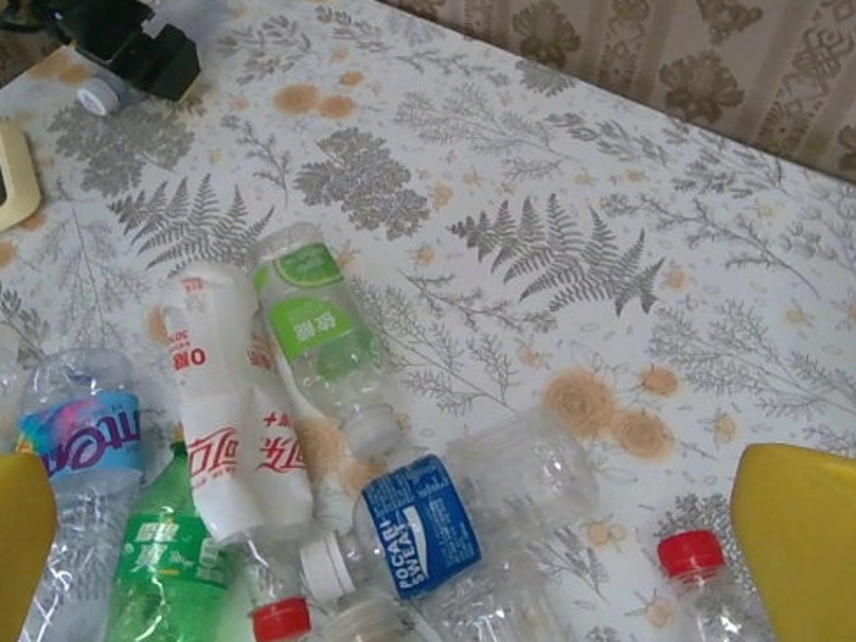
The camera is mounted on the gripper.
In comparison with the green bottle, is the white cap near 322,560 positioned left or right in the photo?
right
Is the white cap near 322,560 less than 0.0096 m in width?
no
